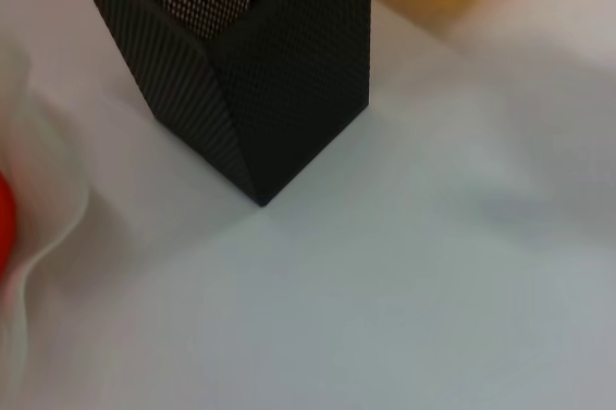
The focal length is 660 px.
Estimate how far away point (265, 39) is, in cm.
20.5
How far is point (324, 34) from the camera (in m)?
0.230
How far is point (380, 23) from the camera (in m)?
0.319
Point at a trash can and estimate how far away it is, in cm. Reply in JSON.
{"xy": [258, 82], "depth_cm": 21.8}
